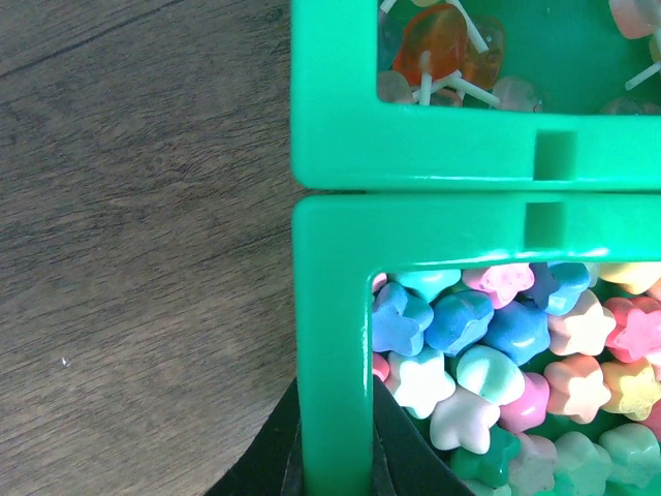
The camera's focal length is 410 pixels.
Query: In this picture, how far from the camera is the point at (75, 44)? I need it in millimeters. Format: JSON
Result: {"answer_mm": 111}
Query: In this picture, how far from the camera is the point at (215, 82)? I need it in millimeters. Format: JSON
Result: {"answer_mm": 119}
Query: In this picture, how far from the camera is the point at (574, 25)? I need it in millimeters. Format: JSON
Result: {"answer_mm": 131}
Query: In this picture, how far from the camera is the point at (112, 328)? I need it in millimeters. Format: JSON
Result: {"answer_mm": 123}
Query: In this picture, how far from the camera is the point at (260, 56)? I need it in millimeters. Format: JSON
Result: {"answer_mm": 121}
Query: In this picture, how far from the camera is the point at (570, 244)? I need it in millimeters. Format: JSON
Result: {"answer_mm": 56}
